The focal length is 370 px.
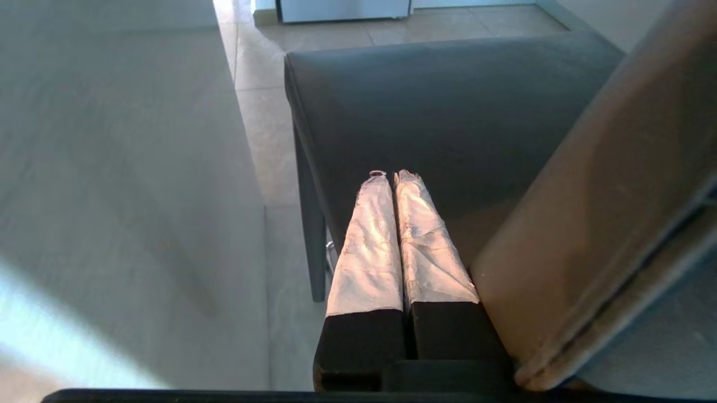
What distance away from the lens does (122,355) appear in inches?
10.82

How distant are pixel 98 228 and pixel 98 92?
105 mm

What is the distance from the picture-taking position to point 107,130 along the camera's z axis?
0.923ft

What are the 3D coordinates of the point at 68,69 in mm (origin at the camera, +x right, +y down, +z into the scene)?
(-199, -93, 244)

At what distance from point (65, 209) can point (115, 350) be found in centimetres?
11.4

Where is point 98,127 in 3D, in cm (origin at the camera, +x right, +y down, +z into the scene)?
(-19.9, -5.9, 27.2)

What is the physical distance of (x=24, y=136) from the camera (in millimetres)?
202

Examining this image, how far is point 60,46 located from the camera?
0.785 ft

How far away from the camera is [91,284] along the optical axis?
9.74 inches

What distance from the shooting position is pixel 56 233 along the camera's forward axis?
0.22 m

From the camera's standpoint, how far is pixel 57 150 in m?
0.23

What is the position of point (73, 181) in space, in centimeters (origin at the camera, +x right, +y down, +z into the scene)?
(-19.2, -1.6, 23.9)

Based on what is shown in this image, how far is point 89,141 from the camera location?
10.23 inches

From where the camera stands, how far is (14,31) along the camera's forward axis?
0.20 m
